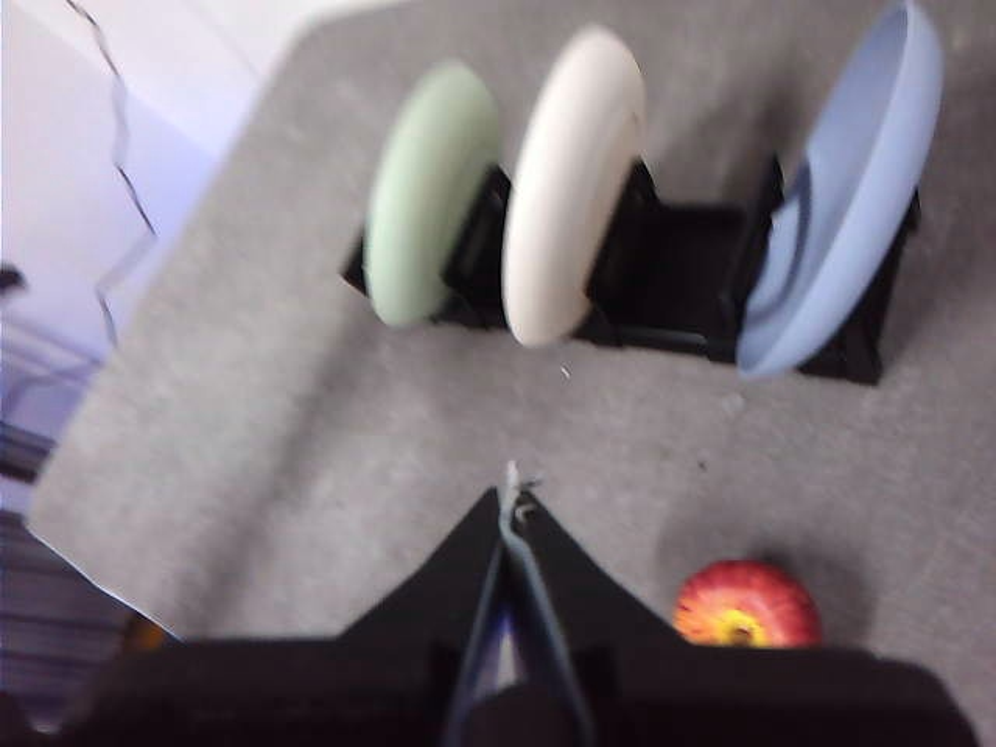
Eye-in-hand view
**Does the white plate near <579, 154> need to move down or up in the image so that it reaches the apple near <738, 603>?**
down

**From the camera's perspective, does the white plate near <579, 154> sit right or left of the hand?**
right

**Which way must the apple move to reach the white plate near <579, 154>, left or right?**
left

